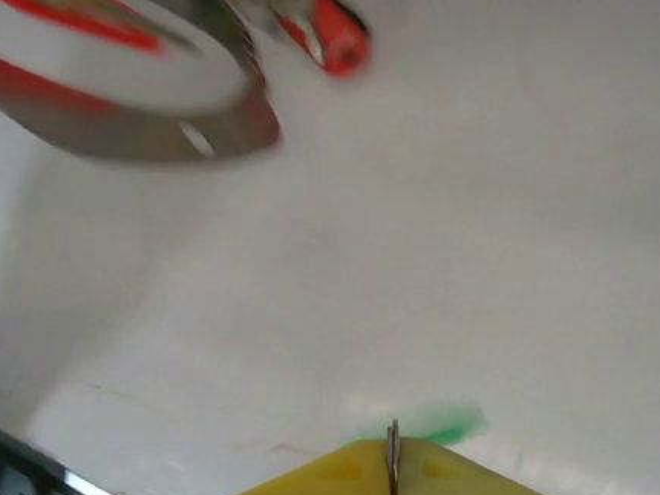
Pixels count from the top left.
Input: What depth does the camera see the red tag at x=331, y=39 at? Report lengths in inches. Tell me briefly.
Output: In camera coordinates, the red tag at x=331, y=39 has a depth of 9.8 in.
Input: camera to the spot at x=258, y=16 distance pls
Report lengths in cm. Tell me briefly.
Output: The range from the camera to the spot at x=258, y=16 is 27.5 cm.
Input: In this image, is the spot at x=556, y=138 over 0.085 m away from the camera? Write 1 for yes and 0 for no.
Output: 1
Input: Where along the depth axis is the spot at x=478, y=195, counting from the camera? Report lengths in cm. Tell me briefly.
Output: Measured from the camera, the spot at x=478, y=195 is 22.0 cm away.
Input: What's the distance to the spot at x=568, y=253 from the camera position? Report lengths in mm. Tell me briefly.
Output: The estimated depth of the spot at x=568, y=253 from the camera is 203 mm.
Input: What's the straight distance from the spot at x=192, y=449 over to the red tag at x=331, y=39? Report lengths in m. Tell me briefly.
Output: The spot at x=192, y=449 and the red tag at x=331, y=39 sit about 0.203 m from each other.
